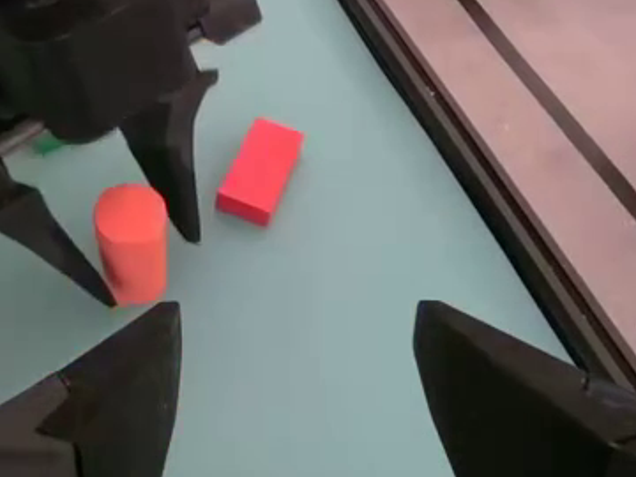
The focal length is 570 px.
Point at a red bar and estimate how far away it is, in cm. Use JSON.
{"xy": [258, 170], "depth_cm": 30.2}
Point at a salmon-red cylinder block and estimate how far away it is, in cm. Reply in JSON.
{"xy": [131, 244], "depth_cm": 21.8}
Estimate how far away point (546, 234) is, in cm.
29.6
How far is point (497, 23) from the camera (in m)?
1.84
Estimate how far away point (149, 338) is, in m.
0.09
